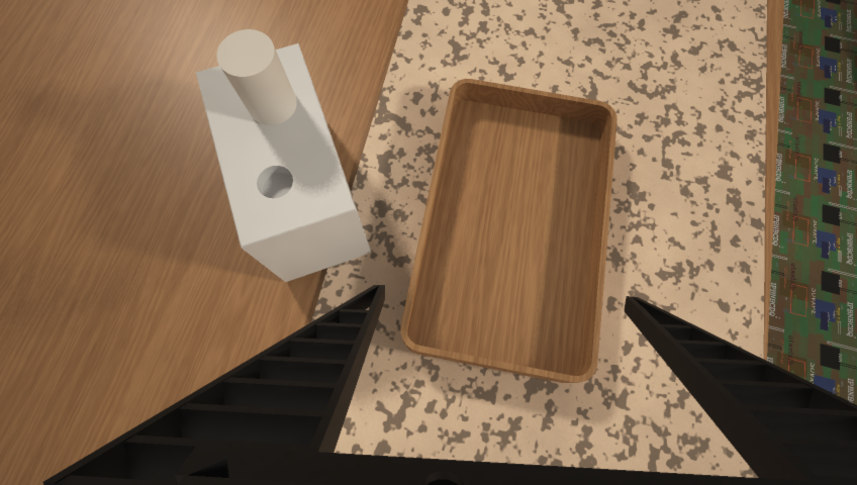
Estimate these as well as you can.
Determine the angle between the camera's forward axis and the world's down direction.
17 degrees
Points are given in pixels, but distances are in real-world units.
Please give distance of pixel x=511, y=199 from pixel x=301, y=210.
13 centimeters
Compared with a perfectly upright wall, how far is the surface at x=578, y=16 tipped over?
90 degrees
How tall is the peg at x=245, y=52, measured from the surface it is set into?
4 centimeters
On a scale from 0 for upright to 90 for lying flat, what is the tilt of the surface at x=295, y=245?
0 degrees
